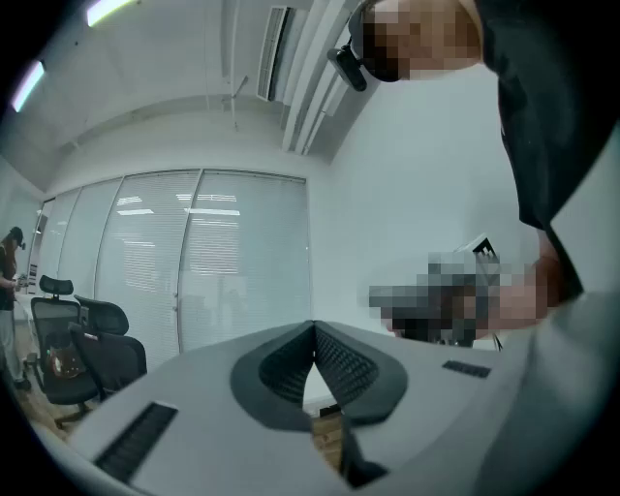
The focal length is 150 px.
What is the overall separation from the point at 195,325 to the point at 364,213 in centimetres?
163.5

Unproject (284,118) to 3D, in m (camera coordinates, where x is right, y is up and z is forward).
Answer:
(-0.361, 1.820, 1.649)

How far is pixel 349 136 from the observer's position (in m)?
1.342

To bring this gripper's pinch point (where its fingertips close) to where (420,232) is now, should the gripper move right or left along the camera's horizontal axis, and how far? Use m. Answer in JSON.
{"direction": "right", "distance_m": 0.564}

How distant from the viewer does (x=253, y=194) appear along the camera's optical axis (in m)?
1.391

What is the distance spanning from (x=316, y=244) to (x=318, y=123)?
1343 mm

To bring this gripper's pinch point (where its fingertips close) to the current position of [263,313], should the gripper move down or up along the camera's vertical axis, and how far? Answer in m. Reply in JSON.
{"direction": "down", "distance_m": 0.491}

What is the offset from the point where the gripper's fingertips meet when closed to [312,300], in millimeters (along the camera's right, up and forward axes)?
(14, -416, 1127)

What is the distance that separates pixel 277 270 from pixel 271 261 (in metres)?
0.100

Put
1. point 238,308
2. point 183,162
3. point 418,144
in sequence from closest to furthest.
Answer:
point 418,144, point 238,308, point 183,162

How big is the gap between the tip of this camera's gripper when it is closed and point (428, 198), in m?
0.825

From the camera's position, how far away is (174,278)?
947mm

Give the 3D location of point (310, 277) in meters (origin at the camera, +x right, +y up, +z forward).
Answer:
(0.005, -0.274, 1.306)

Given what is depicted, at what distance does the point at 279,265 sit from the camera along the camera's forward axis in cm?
126.8

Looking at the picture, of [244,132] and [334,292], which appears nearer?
[334,292]

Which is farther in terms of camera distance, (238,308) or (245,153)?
(245,153)

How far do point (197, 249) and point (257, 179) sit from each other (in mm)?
932

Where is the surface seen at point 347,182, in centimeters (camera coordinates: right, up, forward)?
(37.1, 64.6, 135.7)

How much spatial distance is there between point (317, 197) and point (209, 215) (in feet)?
3.666

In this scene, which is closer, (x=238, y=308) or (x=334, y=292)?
(x=238, y=308)

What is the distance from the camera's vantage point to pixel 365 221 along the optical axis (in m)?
1.082

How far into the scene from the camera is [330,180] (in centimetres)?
171.3

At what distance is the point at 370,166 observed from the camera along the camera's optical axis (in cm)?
103.3

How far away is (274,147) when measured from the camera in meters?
1.627

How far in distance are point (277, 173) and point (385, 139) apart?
1114 mm

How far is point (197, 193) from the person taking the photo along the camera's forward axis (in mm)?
1209

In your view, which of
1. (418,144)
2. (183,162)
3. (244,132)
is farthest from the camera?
(244,132)
